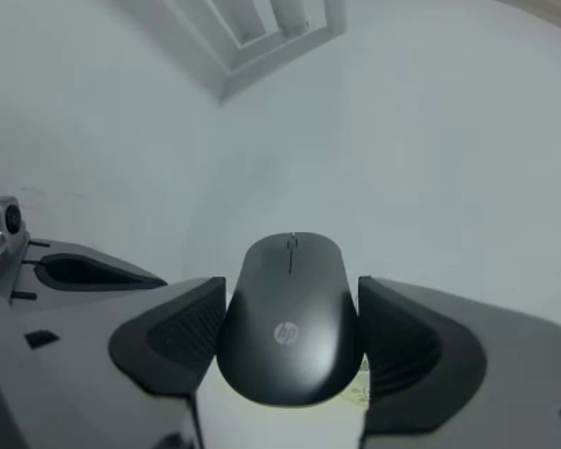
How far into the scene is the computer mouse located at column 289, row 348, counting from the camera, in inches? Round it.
About 3in.
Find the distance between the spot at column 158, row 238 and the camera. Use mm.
About 748mm.
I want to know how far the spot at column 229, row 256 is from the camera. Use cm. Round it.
About 85cm.
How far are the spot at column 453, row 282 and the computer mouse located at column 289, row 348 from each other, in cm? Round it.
About 80cm.
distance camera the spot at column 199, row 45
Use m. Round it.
About 0.64m.
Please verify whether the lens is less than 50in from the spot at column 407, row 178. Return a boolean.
True
